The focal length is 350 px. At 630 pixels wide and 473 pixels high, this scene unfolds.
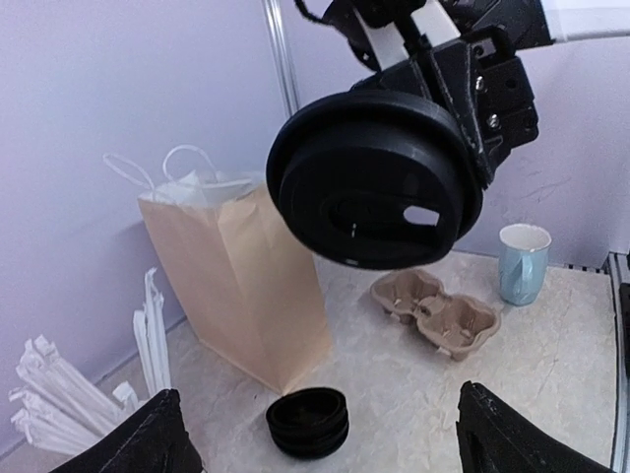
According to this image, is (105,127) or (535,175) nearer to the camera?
(105,127)

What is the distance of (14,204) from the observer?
1.270ft

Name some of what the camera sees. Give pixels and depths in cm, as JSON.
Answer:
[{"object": "black lid", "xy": [374, 182], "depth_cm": 11.5}]

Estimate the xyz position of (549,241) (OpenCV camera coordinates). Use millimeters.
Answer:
(341, 7, 429)

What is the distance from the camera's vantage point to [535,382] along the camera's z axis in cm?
35.3

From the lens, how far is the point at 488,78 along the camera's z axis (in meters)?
0.16

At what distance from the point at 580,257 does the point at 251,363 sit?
2.182 feet

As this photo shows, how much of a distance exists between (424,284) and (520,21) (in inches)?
16.52

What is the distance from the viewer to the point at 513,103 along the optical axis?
16.0cm

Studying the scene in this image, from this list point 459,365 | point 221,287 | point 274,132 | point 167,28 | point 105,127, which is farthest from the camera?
point 274,132

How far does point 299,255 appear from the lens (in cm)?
40.6

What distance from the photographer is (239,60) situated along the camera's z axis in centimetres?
69.7

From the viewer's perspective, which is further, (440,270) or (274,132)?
(274,132)

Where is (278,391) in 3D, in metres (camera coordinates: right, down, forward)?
(-0.051, 0.208, 0.437)

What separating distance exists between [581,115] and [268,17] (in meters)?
0.72

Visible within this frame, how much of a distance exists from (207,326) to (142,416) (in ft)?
1.44

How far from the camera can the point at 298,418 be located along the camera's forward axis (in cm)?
35.5

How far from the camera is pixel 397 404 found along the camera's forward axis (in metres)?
0.39
